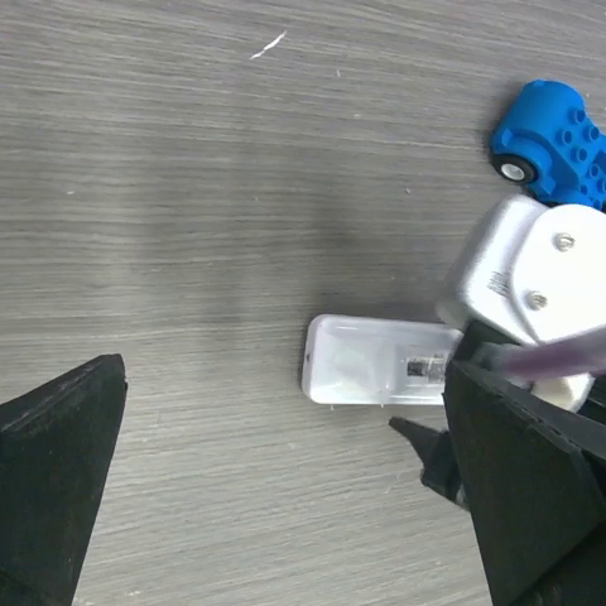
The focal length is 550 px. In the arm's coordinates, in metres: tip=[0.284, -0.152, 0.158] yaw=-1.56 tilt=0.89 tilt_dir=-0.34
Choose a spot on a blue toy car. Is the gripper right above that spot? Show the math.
Blue toy car: at (554, 154)
Going straight down, the gripper lands at: (175, 325)
Gap right in the image ≈ 0.220 m
Gap up in the image ≈ 0.099 m
Image right, in the arm's axes = (cos(yaw), sin(yaw)) = (cos(-1.56), sin(-1.56)) = (0.011, -1.000)
Image up, in the arm's axes = (-sin(yaw), cos(yaw)) = (1.000, 0.011)
Move = gap right * image right + gap up * image up = 0.220 * (0.011, -1.000) + 0.099 * (1.000, 0.011) = (0.101, -0.219) m
Target = tip + move = (0.284, -0.152) + (0.101, -0.219) = (0.385, -0.371) m
Distance to move = sqrt(0.101^2 + (-0.219)^2) = 0.241 m
Lined up (within 0.02 m)? 0.241 >= 0.02, so no
